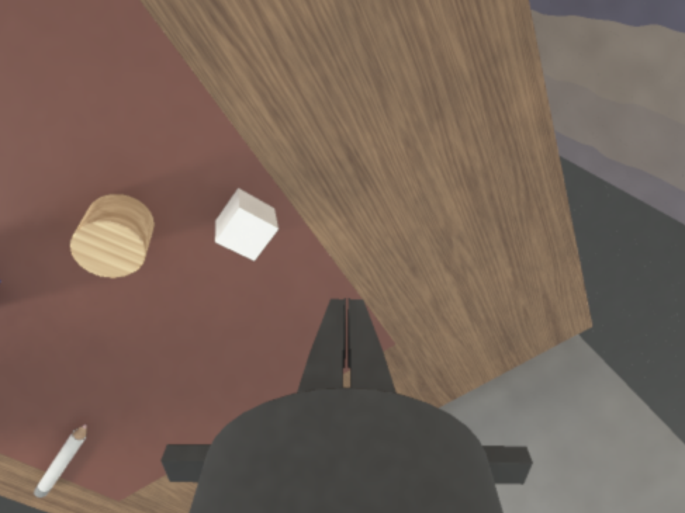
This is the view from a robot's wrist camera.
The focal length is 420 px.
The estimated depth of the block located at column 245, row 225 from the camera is 0.290 metres.
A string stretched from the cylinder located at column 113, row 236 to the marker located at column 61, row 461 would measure 0.284 metres.
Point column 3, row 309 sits 0.318 metres from the camera.
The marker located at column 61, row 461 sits 0.407 metres from the camera.
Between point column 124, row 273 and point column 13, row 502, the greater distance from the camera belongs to point column 13, row 502.
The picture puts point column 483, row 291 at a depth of 0.428 metres.
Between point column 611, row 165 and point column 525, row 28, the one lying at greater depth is point column 611, row 165.
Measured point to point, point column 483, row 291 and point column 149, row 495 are 0.446 metres apart.
